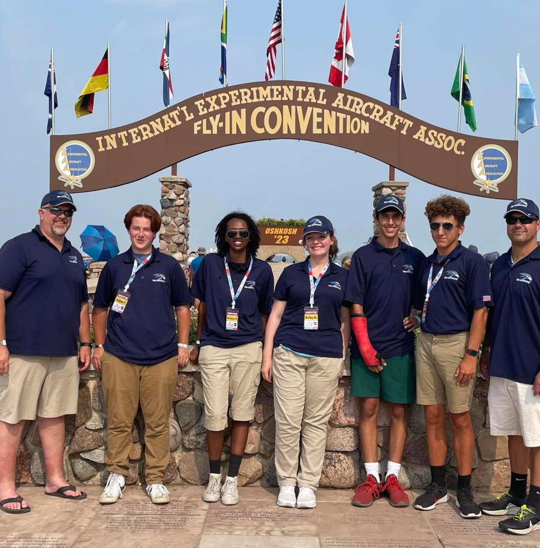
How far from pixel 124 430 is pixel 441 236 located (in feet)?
8.35

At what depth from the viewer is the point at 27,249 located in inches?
143

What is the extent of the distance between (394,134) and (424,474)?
804cm

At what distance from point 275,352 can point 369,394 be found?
2.39 feet

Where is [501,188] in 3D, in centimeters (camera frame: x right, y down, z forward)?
(468, -172, 1098)

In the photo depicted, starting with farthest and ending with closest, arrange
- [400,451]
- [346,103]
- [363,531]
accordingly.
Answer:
[346,103]
[400,451]
[363,531]

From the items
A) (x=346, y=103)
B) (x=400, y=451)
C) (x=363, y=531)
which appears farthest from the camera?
(x=346, y=103)

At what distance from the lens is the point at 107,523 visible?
11.2ft

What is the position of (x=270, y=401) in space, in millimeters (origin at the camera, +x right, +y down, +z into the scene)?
(3, 978, 4176)

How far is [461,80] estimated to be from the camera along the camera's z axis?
12484 mm

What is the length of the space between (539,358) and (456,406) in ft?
1.98

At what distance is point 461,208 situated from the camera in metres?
3.64

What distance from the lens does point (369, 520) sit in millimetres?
3475

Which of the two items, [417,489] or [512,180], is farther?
[512,180]

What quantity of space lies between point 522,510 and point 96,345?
3028 mm

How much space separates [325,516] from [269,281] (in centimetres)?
162

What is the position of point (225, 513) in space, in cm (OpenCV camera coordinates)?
(-29, 158, 357)

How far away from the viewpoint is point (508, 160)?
36.1ft

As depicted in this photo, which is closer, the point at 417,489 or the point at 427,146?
the point at 417,489

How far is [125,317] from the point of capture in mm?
3702

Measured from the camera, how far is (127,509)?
11.9ft

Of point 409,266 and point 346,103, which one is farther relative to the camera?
point 346,103

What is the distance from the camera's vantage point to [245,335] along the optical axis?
378 cm
